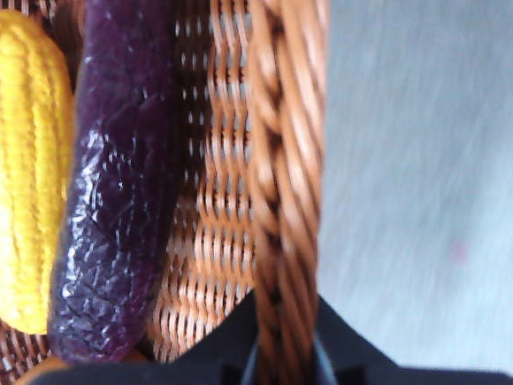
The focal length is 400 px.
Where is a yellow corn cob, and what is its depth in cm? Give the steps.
Pixel: (35, 95)
Endpoints: (35, 24), (35, 333)
Span in pixels = 333 − 24 = 309 px
True span ≈ 13.9 cm
Distance from the camera = focal length × true span ÷ span in pixels = 400 × 13.9 ÷ 309 = 18.0 cm
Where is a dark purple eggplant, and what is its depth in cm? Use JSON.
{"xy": [127, 150], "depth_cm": 14.2}
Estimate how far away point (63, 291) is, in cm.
15.0
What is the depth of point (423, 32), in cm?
25.9
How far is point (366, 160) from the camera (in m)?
0.276
